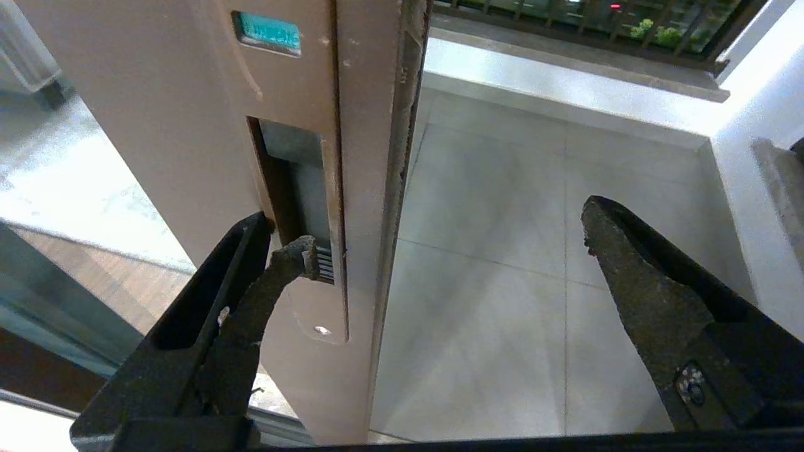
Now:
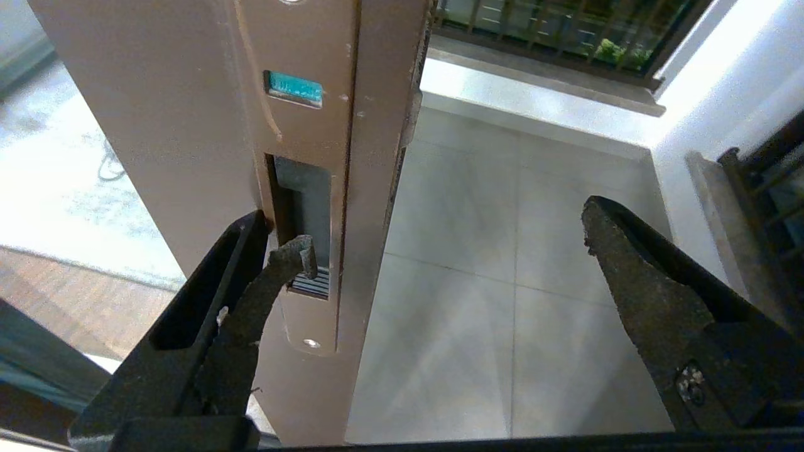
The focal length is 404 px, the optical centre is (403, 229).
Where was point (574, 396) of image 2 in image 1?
[630, 396]
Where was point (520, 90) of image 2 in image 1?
[569, 77]
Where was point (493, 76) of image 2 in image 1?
[541, 64]
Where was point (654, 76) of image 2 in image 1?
[717, 59]
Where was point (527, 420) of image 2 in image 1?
[581, 419]
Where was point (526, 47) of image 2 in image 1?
[576, 33]
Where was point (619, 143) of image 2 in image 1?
[676, 132]
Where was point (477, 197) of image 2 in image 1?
[525, 190]
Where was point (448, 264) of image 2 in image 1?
[497, 259]
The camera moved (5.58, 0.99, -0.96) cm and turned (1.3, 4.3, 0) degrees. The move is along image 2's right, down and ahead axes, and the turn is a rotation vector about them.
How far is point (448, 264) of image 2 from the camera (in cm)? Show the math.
Match in image 1: (497, 259)
Lens distortion: small
Without the rotation = (497, 259) rotated by (-1.3, -4.3, 0) degrees = (466, 268)
Disparity in x = 466 - 448 = 18 px
Pixels from centre = 466 - 403 = 63 px
Depth = (focal length · move right - pixels from centre · move ahead) / disparity = (404 · 5.58 - 63 · (-0.96)) / 18 = (2254.32 - (-60.48)) / 18 = 2314.8 / 18 = 128.6 cm
